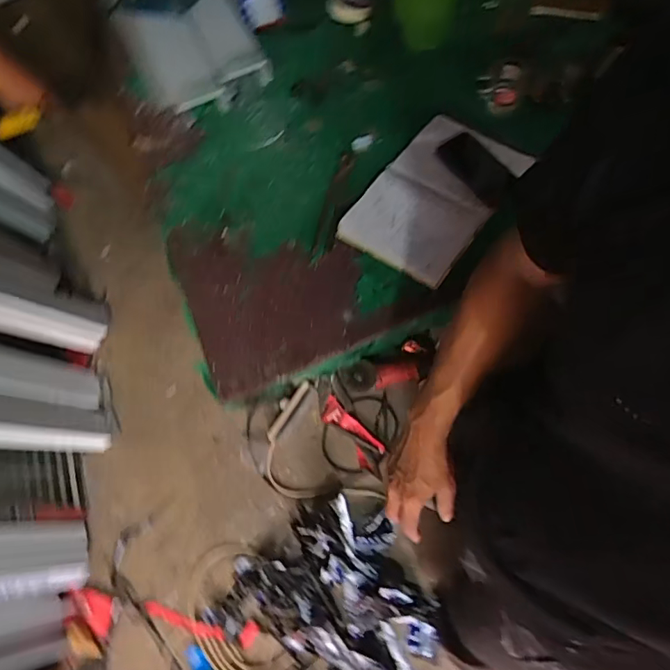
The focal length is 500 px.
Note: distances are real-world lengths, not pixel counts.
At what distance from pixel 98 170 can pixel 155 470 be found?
4.385 ft

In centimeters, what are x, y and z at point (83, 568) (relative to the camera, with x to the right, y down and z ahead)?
(-65.5, 60.8, 129.2)

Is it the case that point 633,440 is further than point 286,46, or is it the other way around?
point 286,46

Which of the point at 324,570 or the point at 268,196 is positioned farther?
the point at 324,570

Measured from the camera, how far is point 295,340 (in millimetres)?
832

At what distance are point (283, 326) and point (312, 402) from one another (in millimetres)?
655

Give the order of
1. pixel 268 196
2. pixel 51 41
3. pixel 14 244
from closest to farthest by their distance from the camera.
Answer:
1. pixel 268 196
2. pixel 51 41
3. pixel 14 244

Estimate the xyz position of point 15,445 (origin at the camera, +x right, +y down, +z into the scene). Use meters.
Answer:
(-0.787, 0.271, 1.220)

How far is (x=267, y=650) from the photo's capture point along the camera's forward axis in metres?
1.218

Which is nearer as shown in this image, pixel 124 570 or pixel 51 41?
pixel 51 41

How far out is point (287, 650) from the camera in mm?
1193

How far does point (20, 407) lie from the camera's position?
1267mm

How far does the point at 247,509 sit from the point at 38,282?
41.25 inches

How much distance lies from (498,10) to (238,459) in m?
1.293

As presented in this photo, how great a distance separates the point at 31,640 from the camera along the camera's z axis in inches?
46.26

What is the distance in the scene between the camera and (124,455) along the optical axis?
4.755 ft

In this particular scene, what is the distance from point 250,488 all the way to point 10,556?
0.573 meters

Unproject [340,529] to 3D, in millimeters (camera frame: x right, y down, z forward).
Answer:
(13, 489, 1246)

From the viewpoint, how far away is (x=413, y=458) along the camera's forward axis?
595 millimetres

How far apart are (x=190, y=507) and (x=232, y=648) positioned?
364 mm

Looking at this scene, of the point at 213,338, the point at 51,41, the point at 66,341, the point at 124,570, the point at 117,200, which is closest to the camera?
the point at 213,338

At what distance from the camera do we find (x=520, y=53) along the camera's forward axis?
961mm

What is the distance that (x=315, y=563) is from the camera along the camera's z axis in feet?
4.142
